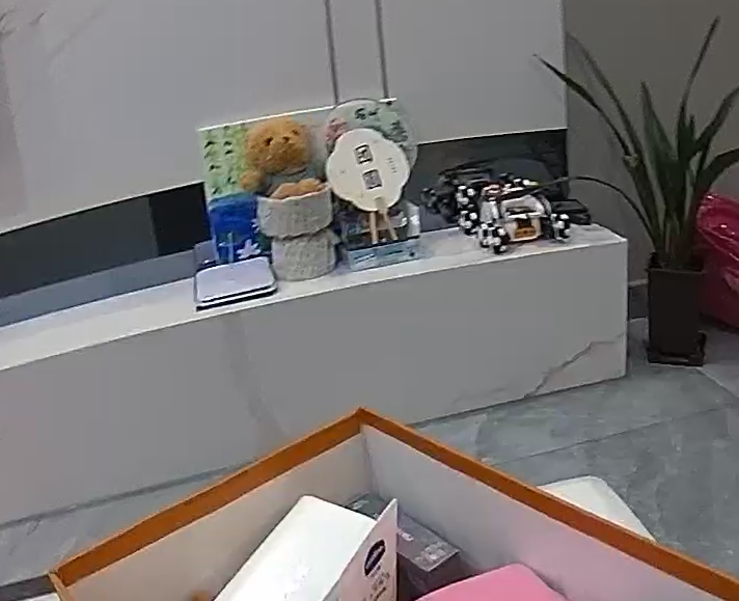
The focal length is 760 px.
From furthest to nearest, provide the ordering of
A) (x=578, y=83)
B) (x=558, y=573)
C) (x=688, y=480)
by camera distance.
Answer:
(x=578, y=83) → (x=688, y=480) → (x=558, y=573)

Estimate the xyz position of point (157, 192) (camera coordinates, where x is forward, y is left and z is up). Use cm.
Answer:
(151.4, 42.3, 22.5)

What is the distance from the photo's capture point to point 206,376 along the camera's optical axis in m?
1.372

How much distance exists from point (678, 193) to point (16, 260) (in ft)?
4.513

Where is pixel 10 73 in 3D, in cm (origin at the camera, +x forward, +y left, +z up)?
(136.6, 70.0, 46.8)

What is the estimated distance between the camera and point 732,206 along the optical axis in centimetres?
174.3

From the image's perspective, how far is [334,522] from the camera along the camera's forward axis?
403 millimetres

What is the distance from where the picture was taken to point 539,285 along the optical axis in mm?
1466

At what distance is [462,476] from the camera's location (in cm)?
40.5

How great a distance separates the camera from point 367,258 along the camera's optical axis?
147.1 cm

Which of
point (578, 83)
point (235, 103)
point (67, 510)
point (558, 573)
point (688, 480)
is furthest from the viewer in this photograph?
point (578, 83)

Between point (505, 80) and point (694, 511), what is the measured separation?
37.68 inches

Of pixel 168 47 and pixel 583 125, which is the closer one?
pixel 168 47

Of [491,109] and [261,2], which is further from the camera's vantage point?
[491,109]

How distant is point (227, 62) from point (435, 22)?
417 mm

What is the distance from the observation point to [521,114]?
1625mm

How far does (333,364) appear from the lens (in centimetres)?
142.1

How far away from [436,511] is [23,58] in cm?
132.1

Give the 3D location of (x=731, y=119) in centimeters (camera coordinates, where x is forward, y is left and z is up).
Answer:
(174.4, -86.2, 47.9)

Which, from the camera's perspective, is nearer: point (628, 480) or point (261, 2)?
point (628, 480)

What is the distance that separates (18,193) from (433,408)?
36.91 inches

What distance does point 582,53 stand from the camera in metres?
1.612

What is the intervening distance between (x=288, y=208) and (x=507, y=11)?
62.4 cm
